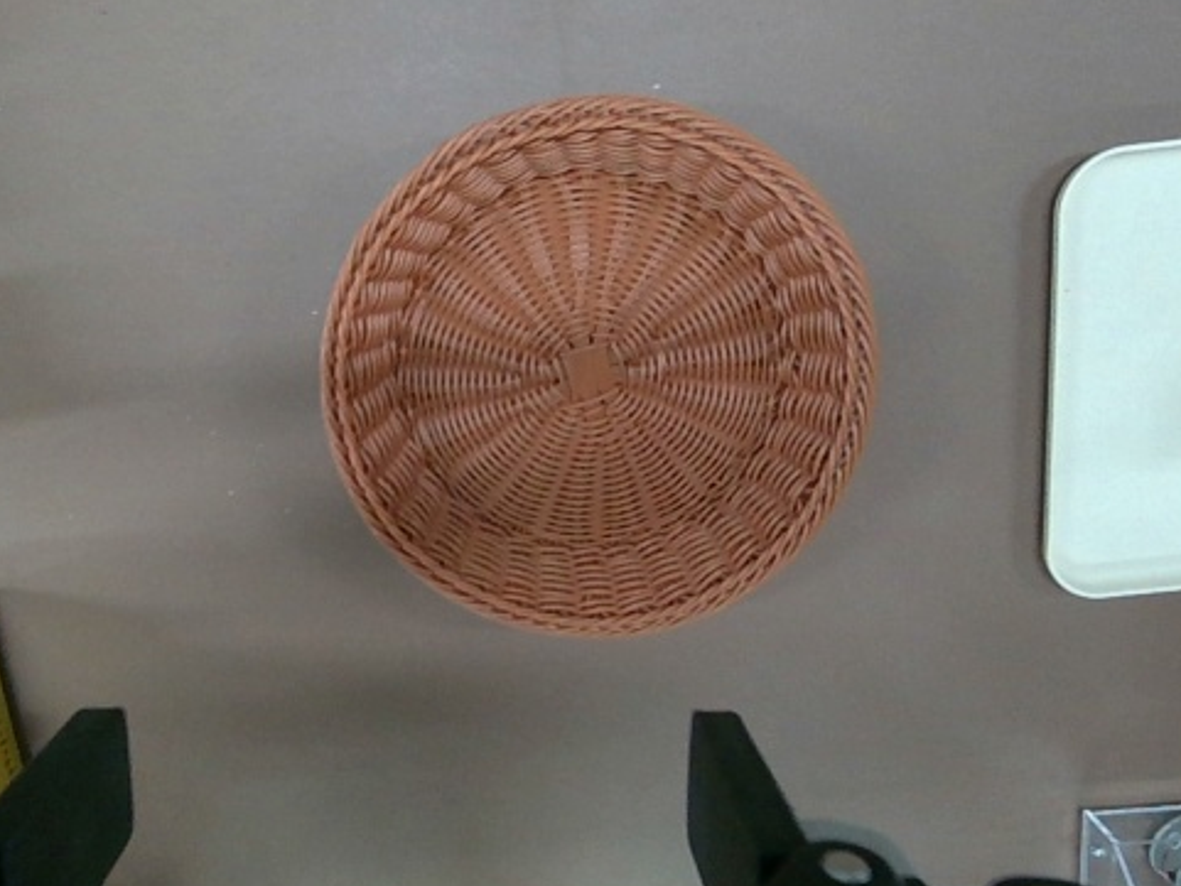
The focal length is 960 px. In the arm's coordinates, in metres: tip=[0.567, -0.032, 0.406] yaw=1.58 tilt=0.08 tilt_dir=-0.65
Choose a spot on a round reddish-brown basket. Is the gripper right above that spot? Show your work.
Round reddish-brown basket: at (597, 339)
Where the gripper would land: (495, 356)
Gap right in the image ~ 0.057 m
Gap up in the image ~ 0.009 m
Image right, in the arm's axes = (cos(yaw), sin(yaw)) = (cos(1.58), sin(1.58)) = (-0.009, 1.000)
Image up, in the arm's axes = (-sin(yaw), cos(yaw)) = (-1.000, -0.009)
Move = gap right * image right + gap up * image up = 0.057 * (-0.009, 1.000) + 0.009 * (-1.000, -0.009) = (-0.010, 0.057) m
Goal = tip + move = (0.567, -0.032) + (-0.010, 0.057) = (0.557, 0.025) m
Distance to move = sqrt((-0.010)**2 + 0.057**2) = 0.058 m
Lined up (within 0.02 m)? 0.058 >= 0.02, so no
